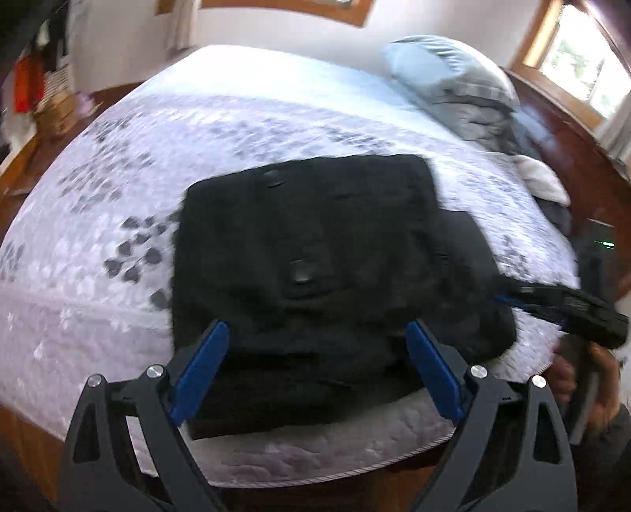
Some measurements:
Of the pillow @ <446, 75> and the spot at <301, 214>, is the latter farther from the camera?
no
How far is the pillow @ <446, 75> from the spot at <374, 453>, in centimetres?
Around 121.6 cm, point to point.
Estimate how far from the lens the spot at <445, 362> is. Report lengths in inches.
Approximately 3.0 in.
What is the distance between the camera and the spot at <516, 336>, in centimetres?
The camera is 25.4 cm from the spot at <516, 336>.
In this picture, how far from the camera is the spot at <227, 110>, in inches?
Depth: 17.3 in.
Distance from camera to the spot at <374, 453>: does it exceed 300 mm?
no
